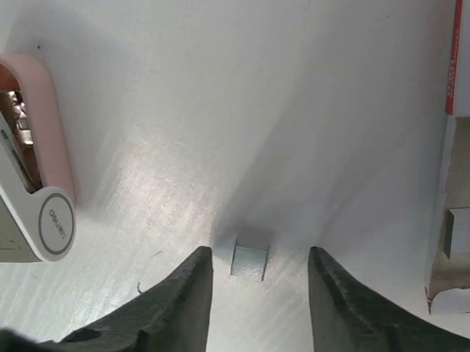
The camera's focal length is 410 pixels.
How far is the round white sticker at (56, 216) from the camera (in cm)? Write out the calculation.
Actual span: about 2.1 cm
Edge pixels: (56, 193), (56, 254)
Span in pixels = 254 - 193 = 61 px
Distance from the camera = focal length * actual span / span in pixels = 410 * 2.1 / 61 = 14.1 cm
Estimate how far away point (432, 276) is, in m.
0.145
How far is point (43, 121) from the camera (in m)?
0.136
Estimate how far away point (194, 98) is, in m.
0.136
